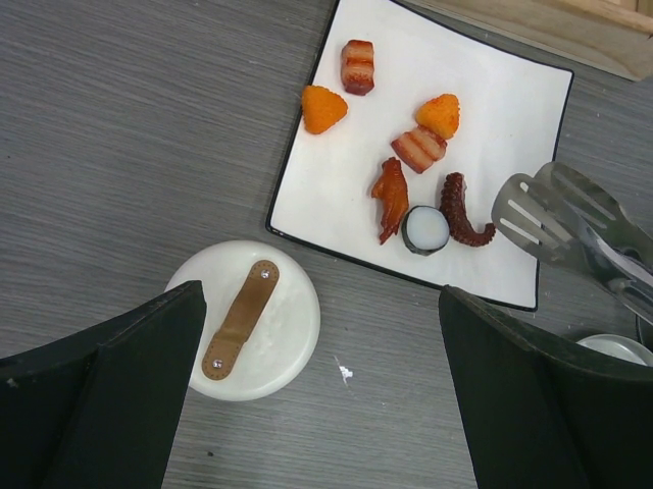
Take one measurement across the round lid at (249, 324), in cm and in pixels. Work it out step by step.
Physical span ≈ 10.3 cm
Endpoints: (229, 242), (266, 394)
Apparent span = √((266 - 229)² + (394 - 242)²) = 156 px
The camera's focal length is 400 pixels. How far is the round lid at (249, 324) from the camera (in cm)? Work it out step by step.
Depth = focal length · physical span / apparent span = 400 · 10.3 / 156 = 26.4 cm
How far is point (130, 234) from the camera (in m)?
0.28
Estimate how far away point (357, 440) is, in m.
0.29
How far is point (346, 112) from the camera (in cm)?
29.7
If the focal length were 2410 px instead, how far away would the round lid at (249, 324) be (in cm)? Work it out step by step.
Depth = focal length · physical span / apparent span = 2410 · 10.3 / 156 = 159.1 cm
